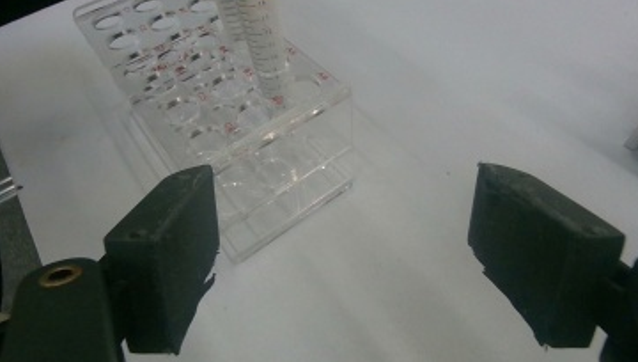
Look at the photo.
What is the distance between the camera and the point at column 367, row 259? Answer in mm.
196 millimetres
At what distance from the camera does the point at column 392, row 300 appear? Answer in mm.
183 millimetres
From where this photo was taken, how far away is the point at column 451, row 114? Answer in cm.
25.0 centimetres
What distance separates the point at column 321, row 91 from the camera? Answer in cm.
16.7 centimetres
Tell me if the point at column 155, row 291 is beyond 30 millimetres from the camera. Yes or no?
Yes
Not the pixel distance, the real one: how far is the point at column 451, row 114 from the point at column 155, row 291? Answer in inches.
8.8 inches
